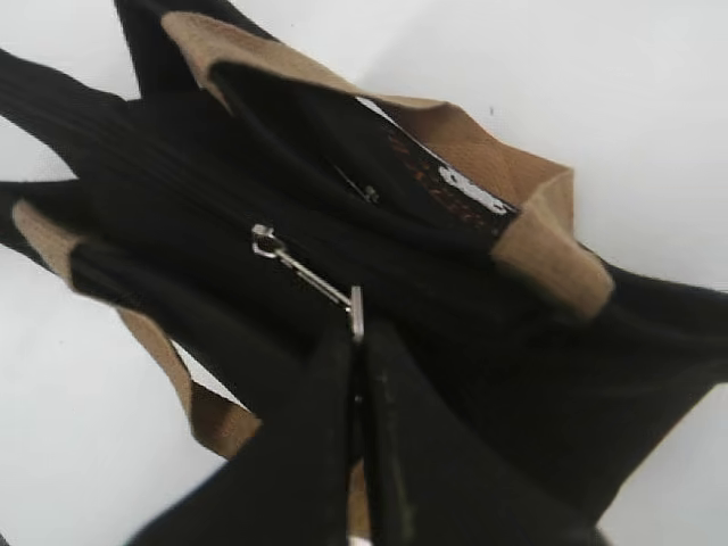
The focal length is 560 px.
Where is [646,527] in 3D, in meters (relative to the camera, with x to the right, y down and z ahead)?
(0.129, 0.127, 0.259)

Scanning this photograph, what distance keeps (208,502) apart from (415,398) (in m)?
0.04

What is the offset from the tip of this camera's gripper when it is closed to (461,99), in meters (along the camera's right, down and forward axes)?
(0.057, -0.115, 0.208)

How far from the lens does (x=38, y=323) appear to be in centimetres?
37.1

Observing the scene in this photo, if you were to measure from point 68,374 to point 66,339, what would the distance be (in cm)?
2.3

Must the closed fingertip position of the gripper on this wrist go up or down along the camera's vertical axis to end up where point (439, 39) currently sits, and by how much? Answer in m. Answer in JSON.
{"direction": "up", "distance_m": 0.155}

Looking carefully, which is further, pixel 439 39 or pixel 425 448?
pixel 439 39

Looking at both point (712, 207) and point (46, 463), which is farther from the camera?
point (46, 463)

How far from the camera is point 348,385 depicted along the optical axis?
0.304ft

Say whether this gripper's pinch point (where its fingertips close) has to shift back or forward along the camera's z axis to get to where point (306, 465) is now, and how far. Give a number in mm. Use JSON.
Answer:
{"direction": "back", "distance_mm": 51}

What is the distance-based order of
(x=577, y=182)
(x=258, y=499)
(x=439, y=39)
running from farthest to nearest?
(x=439, y=39)
(x=577, y=182)
(x=258, y=499)

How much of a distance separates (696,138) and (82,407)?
384 mm

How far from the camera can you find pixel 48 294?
0.37 meters

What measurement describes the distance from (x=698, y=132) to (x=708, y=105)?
0.052 feet

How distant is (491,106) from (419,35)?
68 mm

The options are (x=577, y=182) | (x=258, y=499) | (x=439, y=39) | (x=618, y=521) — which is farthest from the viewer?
(x=439, y=39)

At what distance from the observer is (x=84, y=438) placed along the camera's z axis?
34.3 centimetres

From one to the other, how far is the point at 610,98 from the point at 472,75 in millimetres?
77

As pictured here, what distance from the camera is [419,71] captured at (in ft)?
1.11

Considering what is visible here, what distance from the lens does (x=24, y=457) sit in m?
0.35

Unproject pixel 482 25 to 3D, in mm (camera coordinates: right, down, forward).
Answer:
(70, -136, 336)

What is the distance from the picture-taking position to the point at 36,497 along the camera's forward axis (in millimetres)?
342

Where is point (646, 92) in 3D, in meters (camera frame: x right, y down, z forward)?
(0.150, -0.086, 0.302)

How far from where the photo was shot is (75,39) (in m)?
0.42

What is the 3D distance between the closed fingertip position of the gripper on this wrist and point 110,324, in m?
0.29

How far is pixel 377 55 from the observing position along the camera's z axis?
0.35 m

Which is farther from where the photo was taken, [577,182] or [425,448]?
[577,182]
